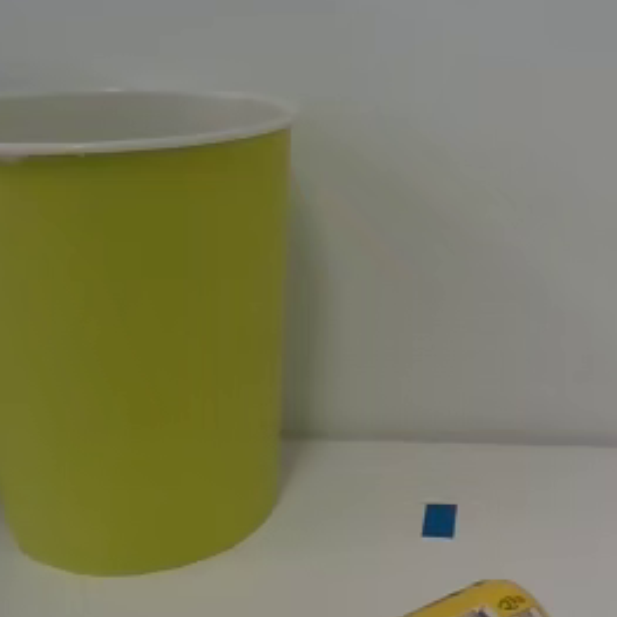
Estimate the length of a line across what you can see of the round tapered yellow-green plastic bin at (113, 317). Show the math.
Physical span ≈ 28.3 cm
Edges: (84, 92), (84, 571)
Apparent span = 571 - 92 = 479 px
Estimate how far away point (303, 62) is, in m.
0.544
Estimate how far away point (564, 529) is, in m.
0.552
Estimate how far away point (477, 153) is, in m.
0.566
